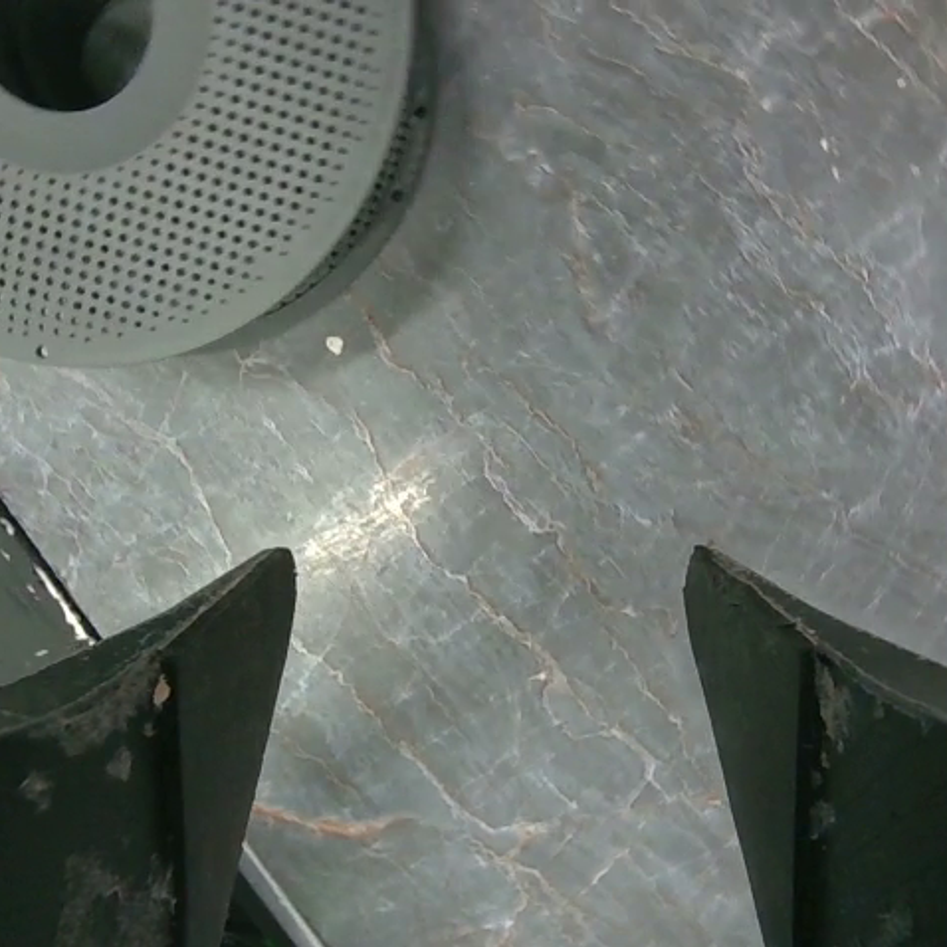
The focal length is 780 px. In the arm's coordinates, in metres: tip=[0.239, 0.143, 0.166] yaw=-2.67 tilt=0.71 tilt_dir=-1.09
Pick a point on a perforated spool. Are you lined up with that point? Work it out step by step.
Perforated spool: at (58, 248)
Where the gripper would land if lowered straight down: (491, 454)
Error right in the image ~ -0.125 m
Error up in the image ~ 0.073 m
Image right, in the arm's axes = (cos(yaw), sin(yaw)) = (cos(-2.67), sin(-2.67)) = (-0.891, -0.454)
Image up, in the arm's axes = (-sin(yaw), cos(yaw)) = (0.454, -0.891)
Move = error right * image right + error up * image up = -0.125 * (-0.891, -0.454) + 0.073 * (0.454, -0.891) = (0.145, -0.008) m
New position = tip + move = (0.239, 0.143) + (0.145, -0.008) = (0.384, 0.135) m
Length of the move = sqrt(0.145**2 + (-0.008)**2) = 0.145 m
Lined up (within 0.02 m)? 0.145 >= 0.02, so no
